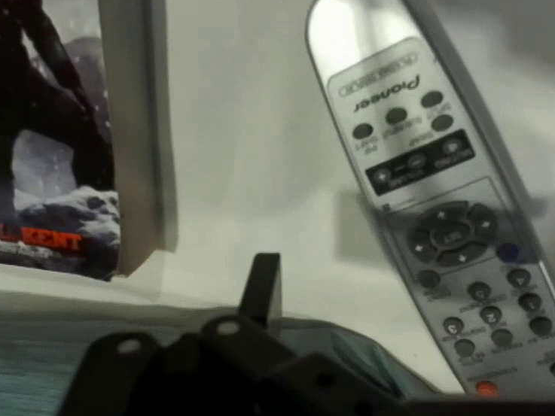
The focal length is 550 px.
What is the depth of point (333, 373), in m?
0.09
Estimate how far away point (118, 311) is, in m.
0.24
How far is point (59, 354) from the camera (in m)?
0.20
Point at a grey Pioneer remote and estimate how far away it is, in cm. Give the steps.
Pixel: (424, 147)
Edge pixels: (375, 217), (510, 161)
Size in the image = sqrt((510 - 375)^2 + (217 - 161)^2) = 146 px
Real size: about 5.1 cm
Distance from the camera = focal length * real size / size in the image = 550 * 5.1 / 146 = 19.2 cm
